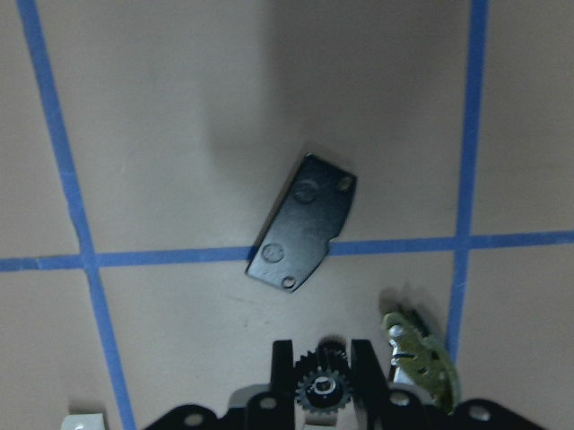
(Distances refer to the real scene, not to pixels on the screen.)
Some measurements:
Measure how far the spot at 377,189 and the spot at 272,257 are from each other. Around 78 mm
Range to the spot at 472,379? Around 314 mm
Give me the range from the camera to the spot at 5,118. Around 232 mm
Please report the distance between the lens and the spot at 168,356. Around 293 mm
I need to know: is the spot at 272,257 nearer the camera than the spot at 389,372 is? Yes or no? Yes
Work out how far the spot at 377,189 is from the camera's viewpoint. Around 258 mm
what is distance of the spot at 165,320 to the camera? Around 283 mm
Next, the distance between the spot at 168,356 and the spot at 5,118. Around 181 mm
